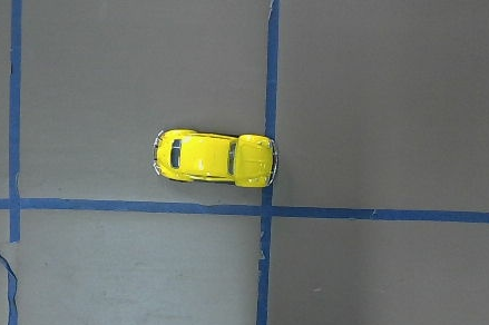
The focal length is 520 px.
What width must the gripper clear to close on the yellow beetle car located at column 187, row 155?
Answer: Probably around 4.1 centimeters.
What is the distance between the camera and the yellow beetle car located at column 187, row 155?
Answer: Maybe 44.8 centimeters.
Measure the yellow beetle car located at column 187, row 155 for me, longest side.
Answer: Somewhere around 11.1 centimeters.
